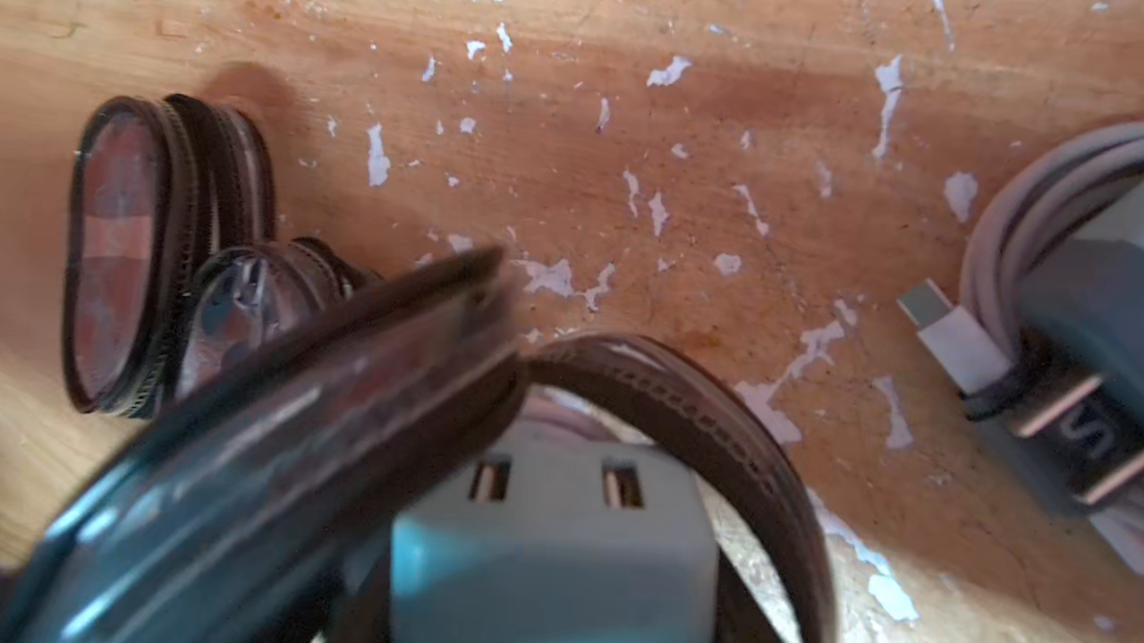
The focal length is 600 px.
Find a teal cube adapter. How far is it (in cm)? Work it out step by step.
Position in the image: (557, 553)
Edges: (391, 605), (714, 616)
Span in the image = sqrt((714 - 391)**2 + (616 - 605)**2) = 323 px
Real span ~ 3.8 cm
Distance = focal length * real span / span in the image = 600 * 3.8 / 323 = 7.1 cm
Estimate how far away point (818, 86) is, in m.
0.145
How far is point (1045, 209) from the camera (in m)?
0.116
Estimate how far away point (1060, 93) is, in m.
0.124
